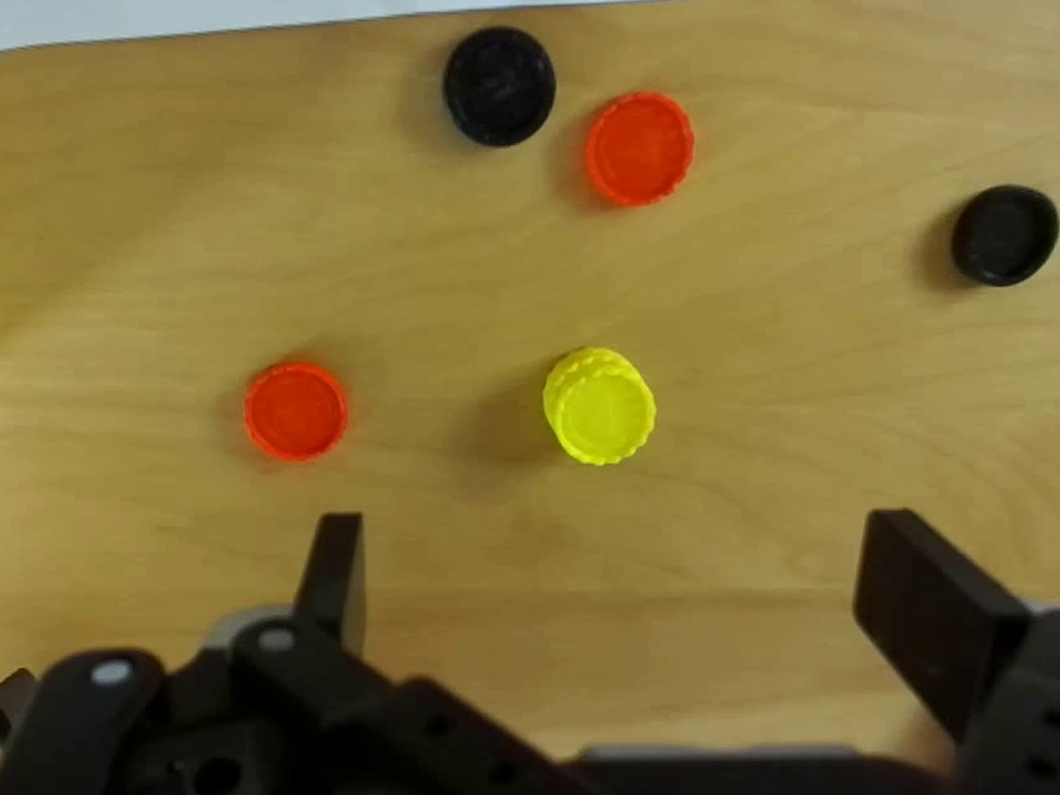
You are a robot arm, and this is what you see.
> How wide should I open the fingers to get around the round yellow plastic chips?
about 1.3 inches
> In three-dimensional space, how far apart are the pale wooden table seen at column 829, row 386 and the long white paper strip seen at column 10, row 6?
about 10.7 inches
> From where this photo was taken, how far away is the round yellow plastic chips?
about 11.4 inches
